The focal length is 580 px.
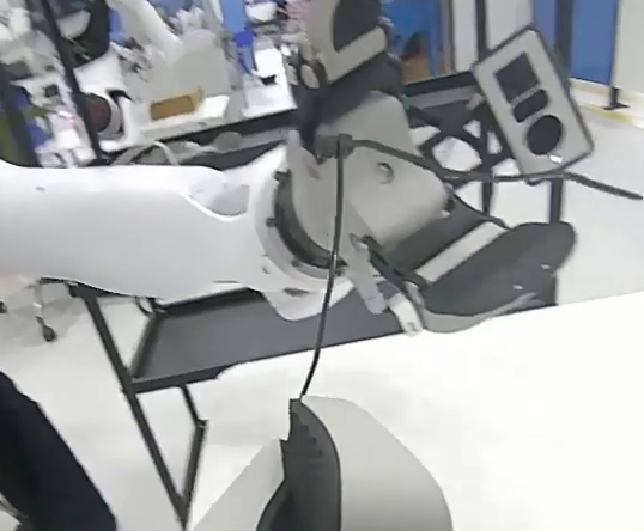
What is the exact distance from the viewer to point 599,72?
102.15 inches

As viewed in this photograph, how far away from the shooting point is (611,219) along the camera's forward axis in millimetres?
1786

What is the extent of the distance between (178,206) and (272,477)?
0.949ft

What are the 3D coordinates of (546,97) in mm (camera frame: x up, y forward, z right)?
(79, 304, 107)

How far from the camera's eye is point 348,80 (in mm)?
259

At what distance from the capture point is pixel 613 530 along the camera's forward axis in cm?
32.3

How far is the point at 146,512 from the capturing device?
1.010 metres

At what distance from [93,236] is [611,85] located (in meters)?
2.638

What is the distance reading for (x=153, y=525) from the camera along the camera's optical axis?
97.9 cm

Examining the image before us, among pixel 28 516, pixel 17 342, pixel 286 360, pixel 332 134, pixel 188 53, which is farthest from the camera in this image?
pixel 188 53

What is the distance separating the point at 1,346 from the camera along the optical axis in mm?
1638

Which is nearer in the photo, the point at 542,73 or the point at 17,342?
the point at 542,73

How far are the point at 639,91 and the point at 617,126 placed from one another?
0.564ft

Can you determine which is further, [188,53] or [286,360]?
[188,53]

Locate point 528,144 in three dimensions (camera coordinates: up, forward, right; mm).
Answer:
(59, 309, 101)

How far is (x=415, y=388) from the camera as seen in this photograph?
0.466 meters

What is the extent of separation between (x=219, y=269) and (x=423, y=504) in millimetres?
308

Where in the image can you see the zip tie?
(323,321)
